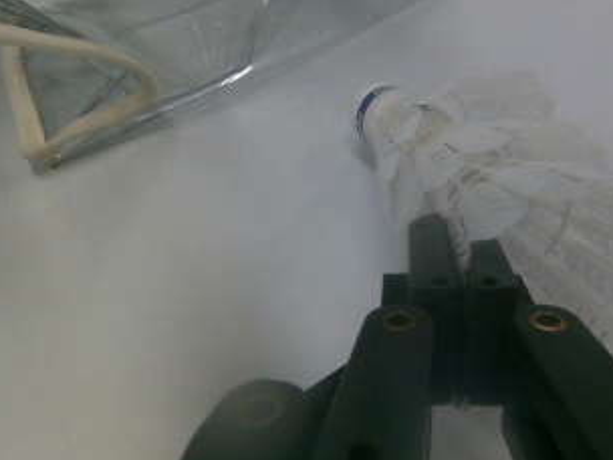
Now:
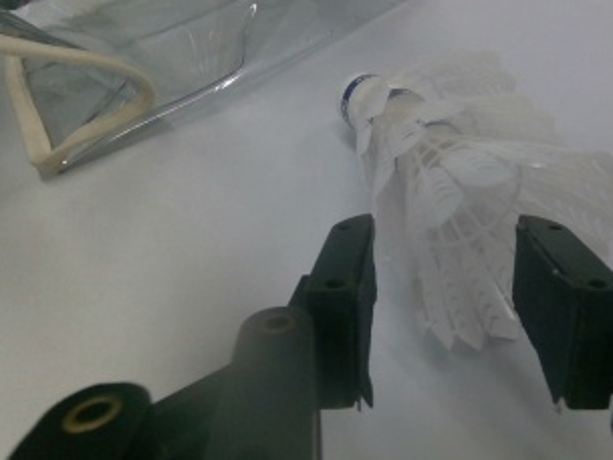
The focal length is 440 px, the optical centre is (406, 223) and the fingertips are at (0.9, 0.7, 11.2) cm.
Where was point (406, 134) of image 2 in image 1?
[437, 154]
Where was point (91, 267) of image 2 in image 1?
[82, 272]
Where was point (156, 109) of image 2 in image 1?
[158, 103]
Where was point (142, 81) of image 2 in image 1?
[143, 73]
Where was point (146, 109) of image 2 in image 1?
[147, 103]
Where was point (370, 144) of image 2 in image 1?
[393, 159]
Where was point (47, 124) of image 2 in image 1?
[42, 113]
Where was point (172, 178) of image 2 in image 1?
[171, 179]
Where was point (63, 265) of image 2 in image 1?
[52, 269]
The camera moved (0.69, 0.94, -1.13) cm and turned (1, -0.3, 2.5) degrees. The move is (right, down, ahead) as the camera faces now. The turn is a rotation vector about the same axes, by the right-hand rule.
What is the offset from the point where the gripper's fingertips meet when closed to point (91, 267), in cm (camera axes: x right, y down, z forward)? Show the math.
Match in image 1: (82, 272)
Lens distortion: small
Without the rotation = (82, 272) rotated by (-1, 0.3, -2.5) degrees = (87, 294)
Disparity in y = 294 - 267 = 27 px
Pixels from centre = 294 - 223 = 71 px
Depth = (focal length × move down - pixels from centre × move ahead) / disparity = (440 × 0.94 - 71 × (-1.13)) / 27 = (413.6 - (-80.23)) / 27 = 493.83 / 27 = 18.3 cm
Right of the camera = (x - centre x) × depth / focal length = (91 - 406) × 18.3 / 440 = -13.1 cm
Down from the camera = (y - centre y) × depth / focal length = (267 - 223) × 18.3 / 440 = 1.8 cm
Offset = (right, down, depth) - fingertips = (-13.1, 1.8, 18.3) - (0.9, 0.7, 11.2) = (-14.0, 1.1, 7.1) cm
Between the fingers? no
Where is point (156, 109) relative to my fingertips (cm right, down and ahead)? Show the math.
Match in image 1: (158, 103)
Lens distortion: small
Without the rotation = (158, 103) rotated by (-1, 0.3, -2.5) degrees = (157, 122)
Disparity in y = 122 - 109 = 13 px
Pixels from centre = 122 - 223 = -101 px
Depth = (focal length × move down - pixels from centre × move ahead) / disparity = (440 × 0.94 - (-101) × (-1.13)) / 13 = (413.6 - 114.13) / 13 = 299.47 / 13 = 23.0 cm
Right of the camera ≈ -13.2 cm
Down from the camera ≈ -6.0 cm
Offset = (right, down, depth) - fingertips = (-13.2, -6.0, 23.0) - (0.9, 0.7, 11.2) = (-14.1, -6.7, 11.8) cm
Between the fingers? no
